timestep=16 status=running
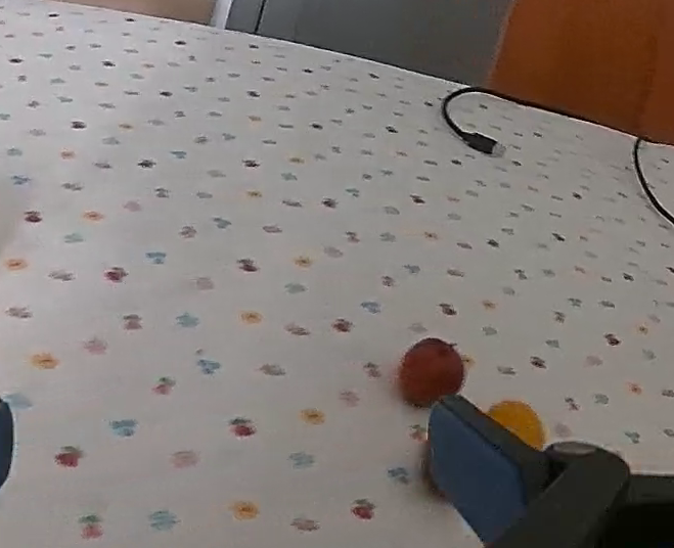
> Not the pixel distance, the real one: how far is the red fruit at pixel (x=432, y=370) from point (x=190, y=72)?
272 millimeters
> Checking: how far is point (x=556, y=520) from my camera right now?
84 millimeters
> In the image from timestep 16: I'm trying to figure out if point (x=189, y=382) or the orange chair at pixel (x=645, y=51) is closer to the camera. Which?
point (x=189, y=382)
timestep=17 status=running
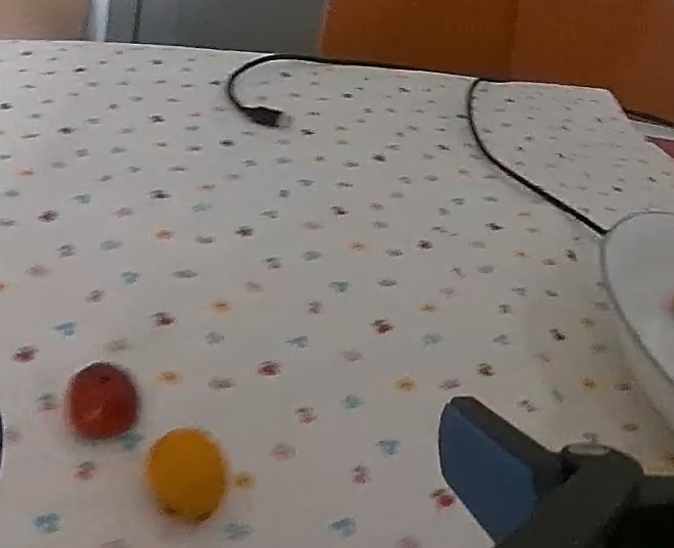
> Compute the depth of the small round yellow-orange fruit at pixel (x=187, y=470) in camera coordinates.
213 millimeters
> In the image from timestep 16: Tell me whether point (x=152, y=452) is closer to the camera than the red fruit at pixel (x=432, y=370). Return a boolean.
true
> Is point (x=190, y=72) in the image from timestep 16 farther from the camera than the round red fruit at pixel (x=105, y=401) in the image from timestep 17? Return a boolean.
true
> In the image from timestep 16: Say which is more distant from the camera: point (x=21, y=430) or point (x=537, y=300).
point (x=537, y=300)
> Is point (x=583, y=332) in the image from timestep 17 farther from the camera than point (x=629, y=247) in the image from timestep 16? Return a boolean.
false
